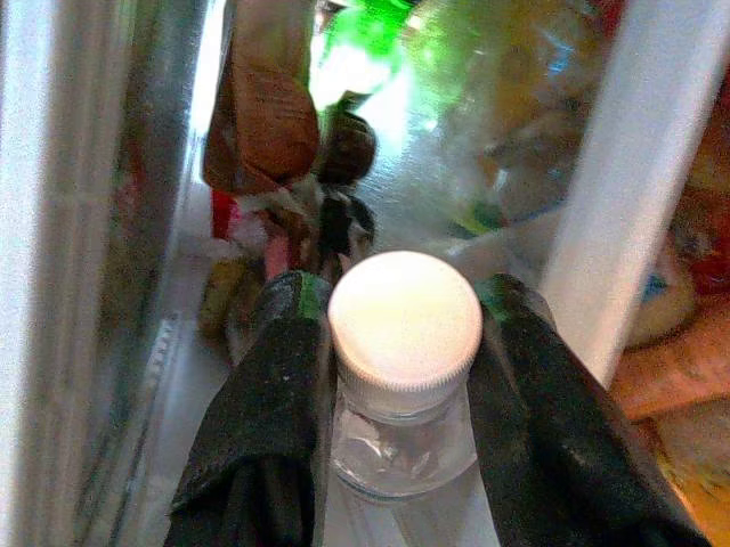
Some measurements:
(1) Which is farther away in this picture, pixel (x=415, y=463) or the white cap near (x=405, y=313)? Tell me briefly.
Solution: Pixel (x=415, y=463) lies farther out.
(2) What distance separates pixel (x=307, y=382) from the camera? Tell me briefly.
Solution: The camera is 6 centimeters from pixel (x=307, y=382).
(3) Range to pixel (x=370, y=150)? Tell me briefly.
Solution: Depth: 40 centimeters.
(4) How much more depth does pixel (x=89, y=308) have than pixel (x=39, y=74)? Tell me briefly.
Solution: 3 centimeters more distance.
(5) Distance of pixel (x=512, y=294) from the lens? Tell me briefly.
Solution: 9 centimeters or so.
(6) How far off is pixel (x=359, y=389) from whoever took this picture? Tell me briefly.
Solution: That's 8 centimeters.
